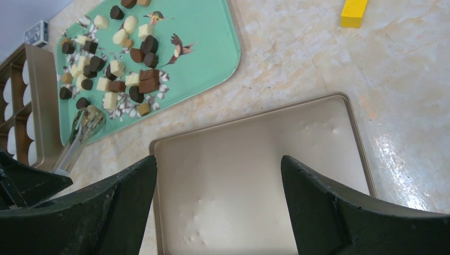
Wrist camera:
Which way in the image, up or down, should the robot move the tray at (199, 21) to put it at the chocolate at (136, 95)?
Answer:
Down
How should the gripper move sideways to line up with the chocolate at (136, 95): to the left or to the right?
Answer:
Left
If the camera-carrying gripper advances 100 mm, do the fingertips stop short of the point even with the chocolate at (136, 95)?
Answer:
Yes
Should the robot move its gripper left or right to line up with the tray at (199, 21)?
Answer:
Left
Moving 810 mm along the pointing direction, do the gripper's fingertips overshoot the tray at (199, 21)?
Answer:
Yes
